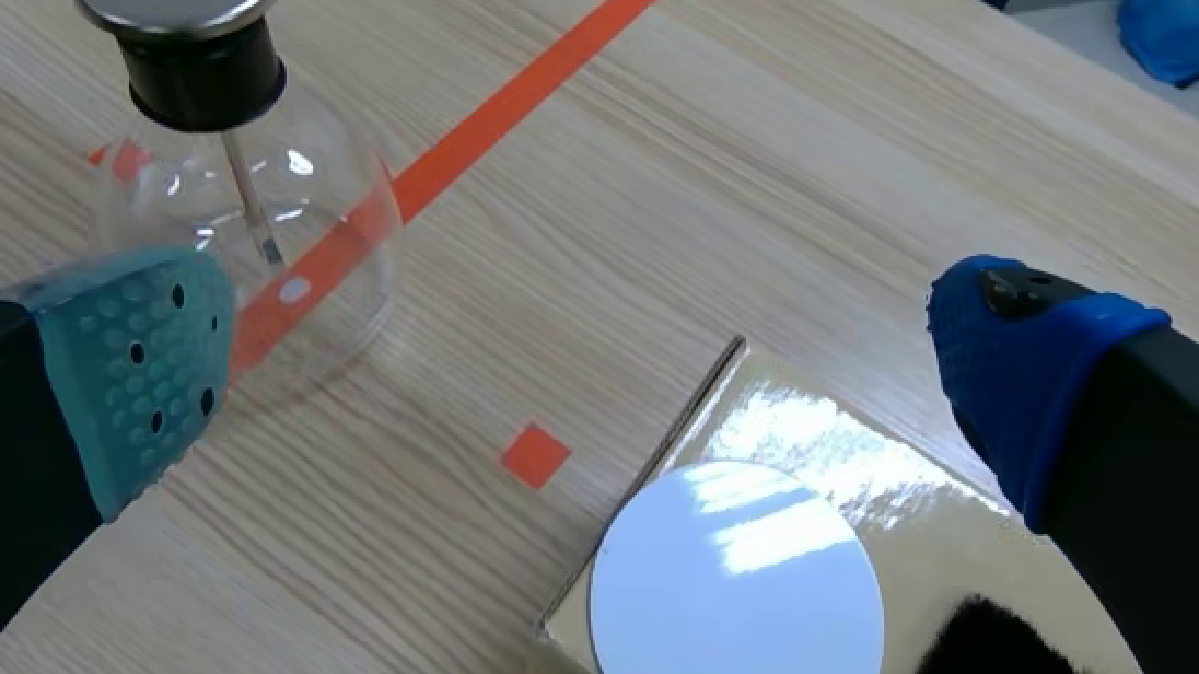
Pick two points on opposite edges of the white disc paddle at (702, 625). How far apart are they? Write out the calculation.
Physical size: about 6.9 cm
Edges: (589, 625), (882, 625)
Size in pixels = 882 - 589 = 293 px
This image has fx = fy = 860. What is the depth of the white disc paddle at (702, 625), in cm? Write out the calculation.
Depth = focal length * physical size / size in pixels = 860 * 6.9 / 293 = 20.3 cm
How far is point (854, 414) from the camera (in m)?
0.232
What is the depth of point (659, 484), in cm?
21.1
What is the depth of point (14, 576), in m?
0.080
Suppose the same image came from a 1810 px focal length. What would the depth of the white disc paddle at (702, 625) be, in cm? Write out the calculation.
Depth = focal length * physical size / size in pixels = 1810 * 6.9 / 293 = 42.6 cm
